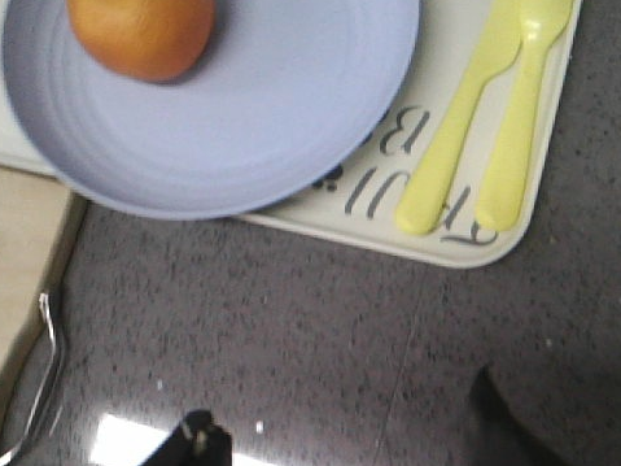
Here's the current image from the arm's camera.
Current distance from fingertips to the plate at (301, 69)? 28.3 cm
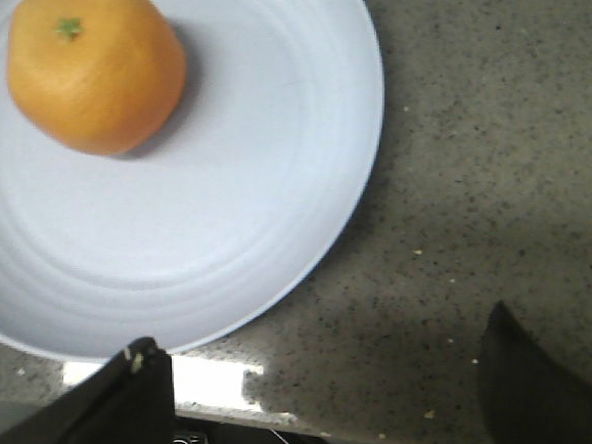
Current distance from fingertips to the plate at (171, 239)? 14.9 cm
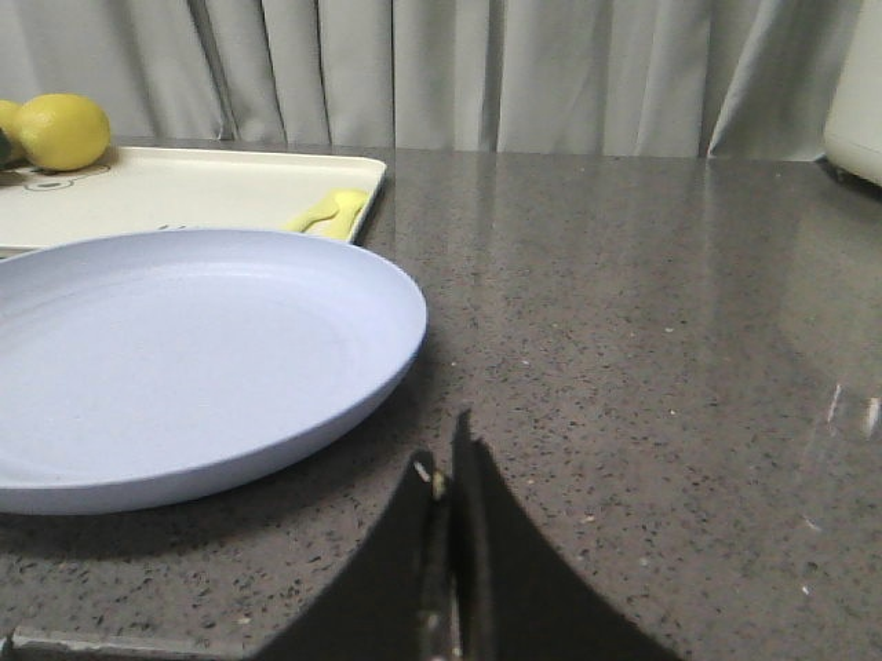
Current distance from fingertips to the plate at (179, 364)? 22.8 cm
